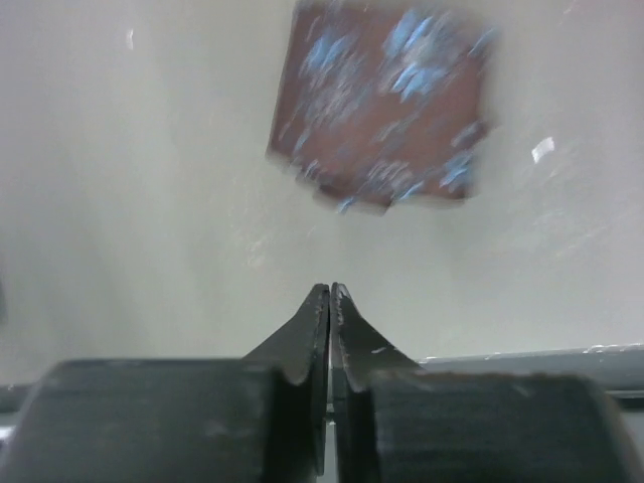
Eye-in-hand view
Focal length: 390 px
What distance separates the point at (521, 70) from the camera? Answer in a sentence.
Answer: Seen from the camera, the point at (521, 70) lies at a depth of 20.7 cm.
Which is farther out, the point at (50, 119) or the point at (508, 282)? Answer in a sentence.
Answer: Comparing the point at (50, 119) with the point at (508, 282), the object at greater depth is the point at (50, 119).
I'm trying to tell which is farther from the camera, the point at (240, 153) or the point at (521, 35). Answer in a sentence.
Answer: Of the point at (240, 153) and the point at (521, 35), the more remote from the camera is the point at (240, 153).
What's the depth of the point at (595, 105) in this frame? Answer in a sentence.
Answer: The photo places the point at (595, 105) at a depth of 20.4 cm.
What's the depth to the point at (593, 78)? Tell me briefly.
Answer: The point at (593, 78) is at a depth of 20.2 cm.
